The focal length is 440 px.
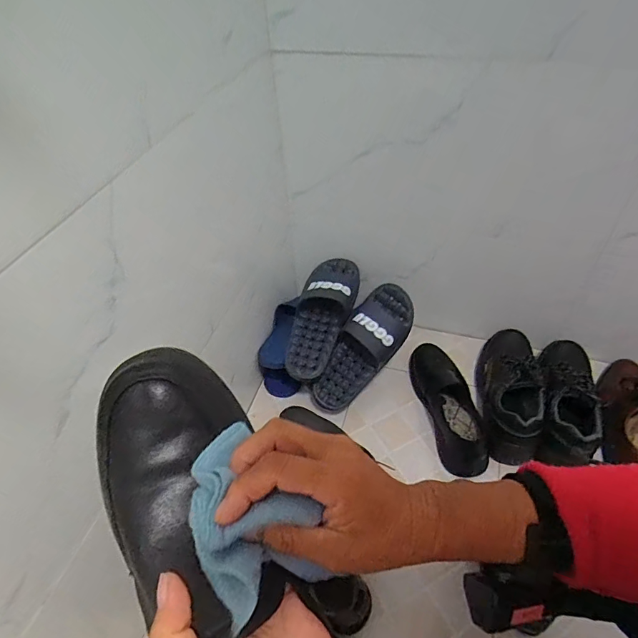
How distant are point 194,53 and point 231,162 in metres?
0.202

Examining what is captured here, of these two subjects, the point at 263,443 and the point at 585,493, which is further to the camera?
the point at 585,493

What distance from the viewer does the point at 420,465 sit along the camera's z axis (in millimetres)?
833

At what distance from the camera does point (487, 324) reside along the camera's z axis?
100.7 centimetres

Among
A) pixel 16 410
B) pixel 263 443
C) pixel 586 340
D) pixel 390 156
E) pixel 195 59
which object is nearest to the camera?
pixel 263 443

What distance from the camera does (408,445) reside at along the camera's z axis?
34.05 inches

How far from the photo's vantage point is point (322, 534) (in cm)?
24.8

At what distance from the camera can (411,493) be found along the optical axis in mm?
273

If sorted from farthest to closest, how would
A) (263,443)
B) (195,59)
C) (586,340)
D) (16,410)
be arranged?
(586,340) → (195,59) → (16,410) → (263,443)

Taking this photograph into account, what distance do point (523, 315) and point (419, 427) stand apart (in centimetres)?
34.6

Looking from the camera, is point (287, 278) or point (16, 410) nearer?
point (16, 410)

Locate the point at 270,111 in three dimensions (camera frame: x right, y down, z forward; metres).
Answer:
(-0.086, -0.365, 0.772)

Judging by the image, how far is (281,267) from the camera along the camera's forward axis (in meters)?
1.026

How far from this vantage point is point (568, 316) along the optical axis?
36.94 inches

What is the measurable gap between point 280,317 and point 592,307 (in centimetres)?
66.0

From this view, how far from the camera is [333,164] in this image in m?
0.845

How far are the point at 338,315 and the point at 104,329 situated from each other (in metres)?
0.522

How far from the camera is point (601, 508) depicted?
0.919 feet

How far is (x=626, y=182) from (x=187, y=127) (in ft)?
2.510

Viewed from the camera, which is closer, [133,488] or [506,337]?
[133,488]

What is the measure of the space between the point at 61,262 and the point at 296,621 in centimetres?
35.6

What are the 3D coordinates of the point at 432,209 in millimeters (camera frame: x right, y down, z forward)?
(222, -213, 856)

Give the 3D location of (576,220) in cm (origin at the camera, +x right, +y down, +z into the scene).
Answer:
(46.1, -17.6, 78.4)
